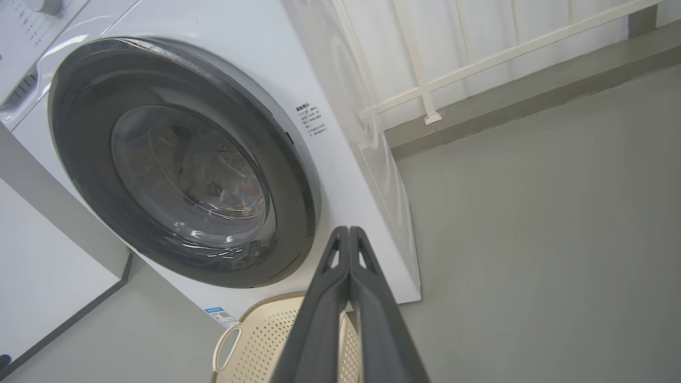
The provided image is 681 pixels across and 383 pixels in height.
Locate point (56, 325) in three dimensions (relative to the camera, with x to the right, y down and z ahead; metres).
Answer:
(-1.476, 0.689, 1.251)

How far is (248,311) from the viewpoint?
0.592m

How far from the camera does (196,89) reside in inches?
12.53

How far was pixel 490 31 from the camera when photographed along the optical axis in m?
0.937

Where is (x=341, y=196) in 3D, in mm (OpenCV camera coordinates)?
(1, 7, 421)

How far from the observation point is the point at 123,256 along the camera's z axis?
1.537m

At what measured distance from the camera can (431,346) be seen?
19.00 inches

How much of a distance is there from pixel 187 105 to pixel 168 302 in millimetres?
1036

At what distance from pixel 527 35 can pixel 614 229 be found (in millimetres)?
788

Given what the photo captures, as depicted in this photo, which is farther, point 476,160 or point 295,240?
point 476,160

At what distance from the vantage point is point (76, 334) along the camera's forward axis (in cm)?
122.4

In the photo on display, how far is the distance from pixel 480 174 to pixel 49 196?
2.016m

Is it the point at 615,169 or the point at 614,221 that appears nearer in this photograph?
the point at 614,221

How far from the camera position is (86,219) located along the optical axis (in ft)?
4.787

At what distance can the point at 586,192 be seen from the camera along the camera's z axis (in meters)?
0.596

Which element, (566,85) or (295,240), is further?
(566,85)

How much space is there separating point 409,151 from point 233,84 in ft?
2.767
